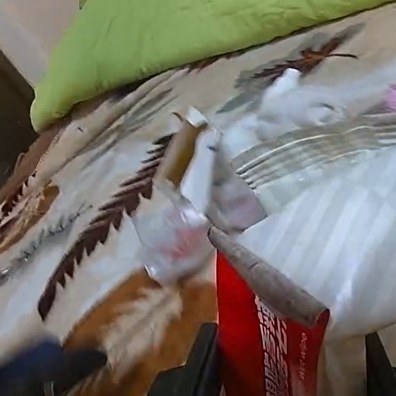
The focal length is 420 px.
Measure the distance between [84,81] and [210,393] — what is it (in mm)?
670

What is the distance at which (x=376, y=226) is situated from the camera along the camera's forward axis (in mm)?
78

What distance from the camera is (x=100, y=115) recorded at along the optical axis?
67.8 centimetres

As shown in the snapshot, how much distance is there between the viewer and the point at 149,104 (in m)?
0.57

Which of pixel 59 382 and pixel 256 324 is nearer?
pixel 256 324

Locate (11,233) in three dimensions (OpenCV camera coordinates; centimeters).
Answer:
(-27.5, 4.7, 56.9)

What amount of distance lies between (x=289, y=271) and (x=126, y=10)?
2.054 feet

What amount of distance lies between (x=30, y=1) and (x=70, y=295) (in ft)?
3.65

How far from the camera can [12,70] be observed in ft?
3.91

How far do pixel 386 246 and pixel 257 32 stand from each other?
1.528 feet

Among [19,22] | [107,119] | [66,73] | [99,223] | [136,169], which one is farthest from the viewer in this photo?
[19,22]

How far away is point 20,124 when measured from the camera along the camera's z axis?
1.21 m

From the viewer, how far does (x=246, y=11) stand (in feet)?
1.58

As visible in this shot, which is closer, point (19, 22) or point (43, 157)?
point (43, 157)

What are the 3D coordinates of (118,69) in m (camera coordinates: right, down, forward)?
(-0.132, -0.202, 0.636)

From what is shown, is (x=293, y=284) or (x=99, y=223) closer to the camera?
(x=293, y=284)

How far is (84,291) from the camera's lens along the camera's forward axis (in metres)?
0.32

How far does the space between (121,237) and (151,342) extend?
4.95 inches

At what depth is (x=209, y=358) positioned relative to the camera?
100mm

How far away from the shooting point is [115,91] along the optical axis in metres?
0.71

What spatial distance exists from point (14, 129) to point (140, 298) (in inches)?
43.19

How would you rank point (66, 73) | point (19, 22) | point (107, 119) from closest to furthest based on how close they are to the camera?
point (107, 119) < point (66, 73) < point (19, 22)

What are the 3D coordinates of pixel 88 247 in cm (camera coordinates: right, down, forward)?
(-9.6, 4.1, 35.5)
